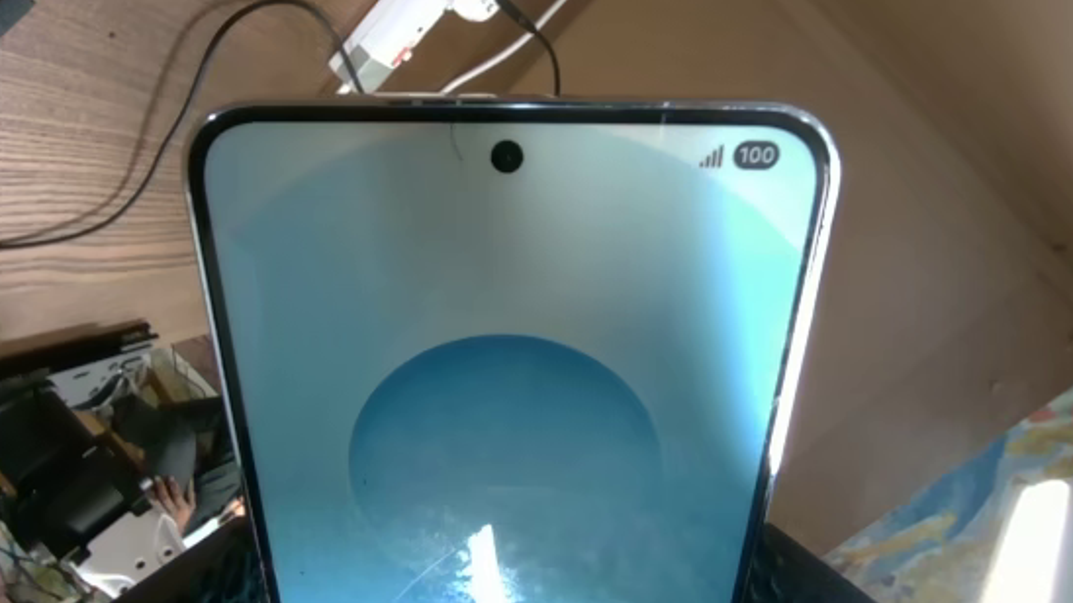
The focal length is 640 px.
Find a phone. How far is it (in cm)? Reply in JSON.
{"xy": [510, 277], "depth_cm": 7.6}
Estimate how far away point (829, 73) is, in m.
0.765
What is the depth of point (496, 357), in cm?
8.0
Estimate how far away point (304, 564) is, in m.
0.093
